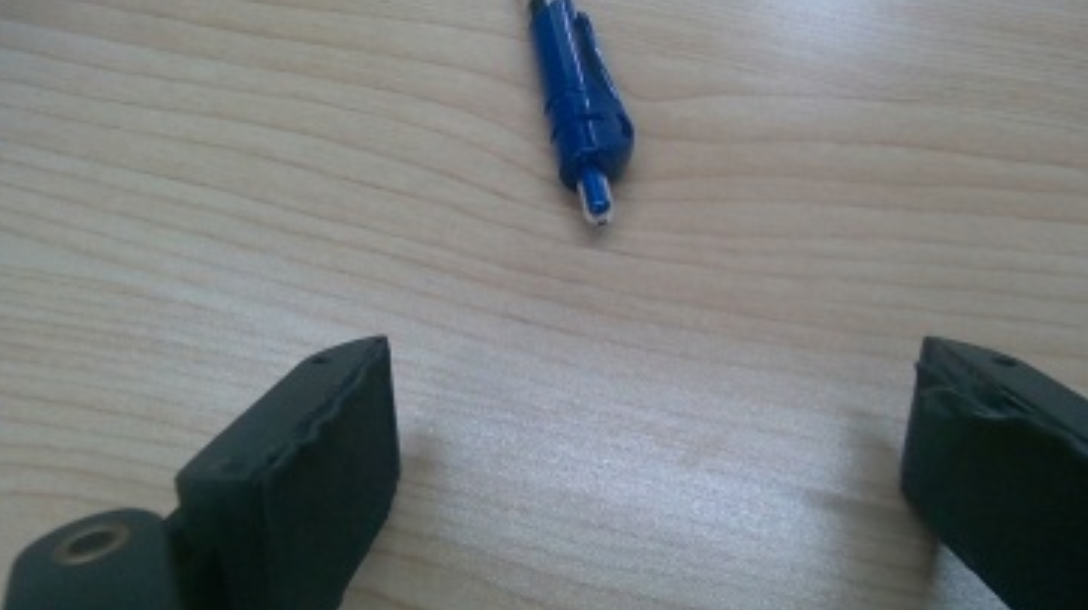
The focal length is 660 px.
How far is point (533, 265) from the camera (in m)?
0.12
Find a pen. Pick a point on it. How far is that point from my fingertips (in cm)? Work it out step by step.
Where the fingertips would meet: pixel (645, 374), depth ≈ 11.2 cm
Pen: pixel (575, 91), depth ≈ 13.1 cm
Forward = object depth − fingertip depth = 13.1 − 11.2 = 1.9 cm
Right of the fingertips ≈ -1.3 cm
Down from the fingertips ≈ -5.6 cm
Distance = √(forward² + right² + down²) = √(1.9² + (-1.3)² + (-5.6)²) = 6.1 cm
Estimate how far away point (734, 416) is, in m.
0.11
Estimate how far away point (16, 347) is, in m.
0.11
